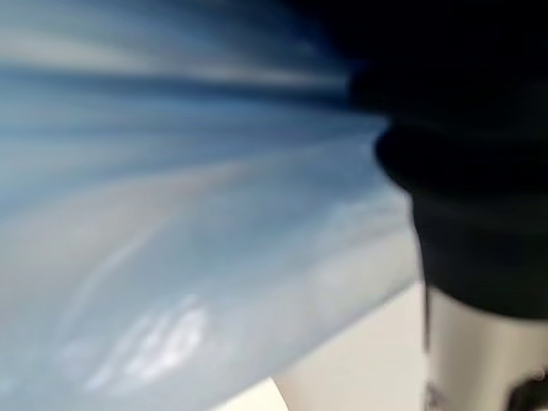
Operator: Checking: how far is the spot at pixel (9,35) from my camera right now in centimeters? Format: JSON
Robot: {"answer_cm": 17.4}
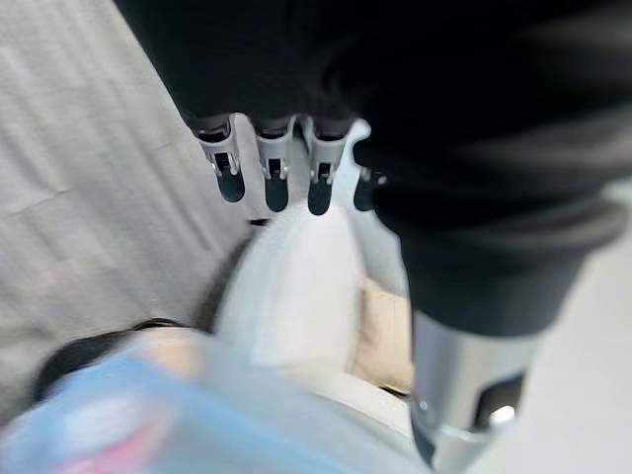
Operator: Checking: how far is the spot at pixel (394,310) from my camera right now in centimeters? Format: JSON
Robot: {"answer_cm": 85.7}
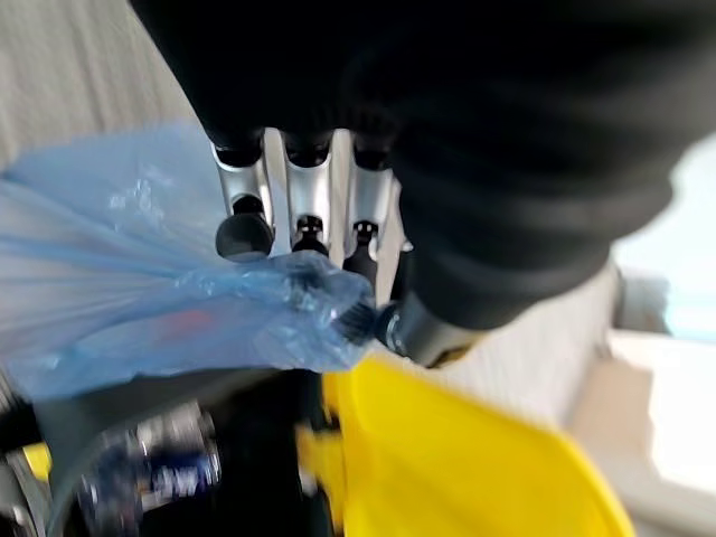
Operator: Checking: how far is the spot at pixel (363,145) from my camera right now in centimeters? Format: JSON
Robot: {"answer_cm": 12.1}
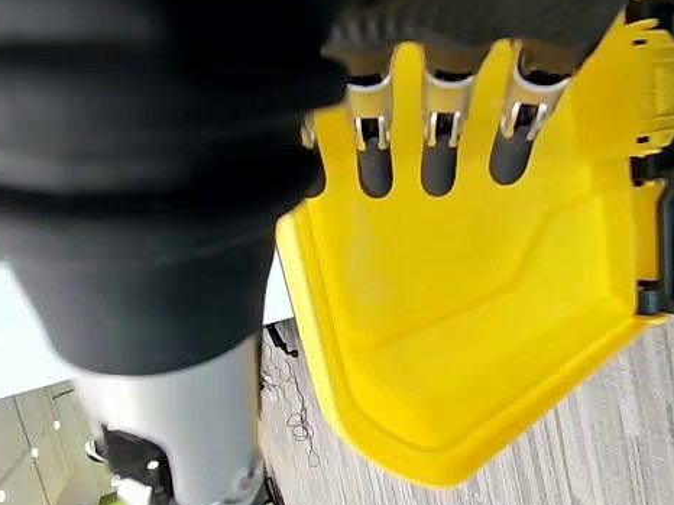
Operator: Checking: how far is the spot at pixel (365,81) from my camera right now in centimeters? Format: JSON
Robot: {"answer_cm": 13.0}
